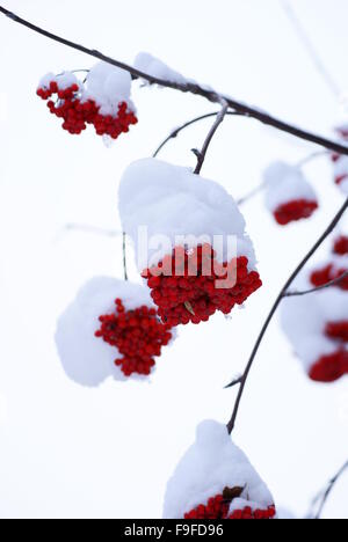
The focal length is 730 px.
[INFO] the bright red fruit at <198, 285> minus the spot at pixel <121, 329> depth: -241 mm
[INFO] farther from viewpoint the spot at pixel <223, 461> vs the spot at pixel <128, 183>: The spot at pixel <223, 461>
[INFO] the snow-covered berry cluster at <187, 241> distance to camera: 462 mm
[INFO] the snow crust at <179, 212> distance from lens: 472 mm
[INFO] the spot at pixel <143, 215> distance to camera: 490 mm
